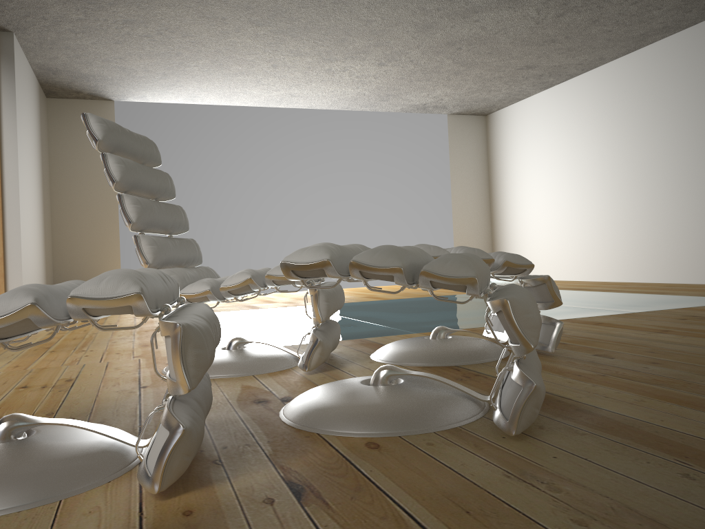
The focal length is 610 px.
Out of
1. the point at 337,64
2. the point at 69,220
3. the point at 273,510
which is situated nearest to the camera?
the point at 273,510

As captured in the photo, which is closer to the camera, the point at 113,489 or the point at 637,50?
the point at 113,489

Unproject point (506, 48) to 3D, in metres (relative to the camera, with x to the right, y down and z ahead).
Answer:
(1.56, -2.00, 6.18)

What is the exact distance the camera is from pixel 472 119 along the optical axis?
9.10 m

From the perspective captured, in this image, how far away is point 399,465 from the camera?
1.15 meters

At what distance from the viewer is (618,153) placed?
672 centimetres

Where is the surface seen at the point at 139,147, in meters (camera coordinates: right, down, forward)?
(-0.87, -0.40, 2.48)

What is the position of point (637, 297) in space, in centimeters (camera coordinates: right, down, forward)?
(215, 39, 460)

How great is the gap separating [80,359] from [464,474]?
2.21 m

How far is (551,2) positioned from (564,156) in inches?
110

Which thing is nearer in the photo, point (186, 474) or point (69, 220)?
point (186, 474)

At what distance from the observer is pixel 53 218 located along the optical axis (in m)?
7.13

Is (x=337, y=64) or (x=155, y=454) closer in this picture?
(x=155, y=454)

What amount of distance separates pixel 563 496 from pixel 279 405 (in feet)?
2.95

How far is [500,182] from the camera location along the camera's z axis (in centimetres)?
888

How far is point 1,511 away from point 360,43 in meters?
5.42

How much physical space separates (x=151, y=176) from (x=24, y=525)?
1.68 meters

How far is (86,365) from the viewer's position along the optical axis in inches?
101

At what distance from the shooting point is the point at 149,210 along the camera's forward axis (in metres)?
2.26

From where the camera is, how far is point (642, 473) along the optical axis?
41.6 inches

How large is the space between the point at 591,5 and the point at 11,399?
16.9 ft

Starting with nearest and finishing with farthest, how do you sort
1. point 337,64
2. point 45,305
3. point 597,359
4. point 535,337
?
point 45,305
point 535,337
point 597,359
point 337,64

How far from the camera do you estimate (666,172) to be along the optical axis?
6.13 meters
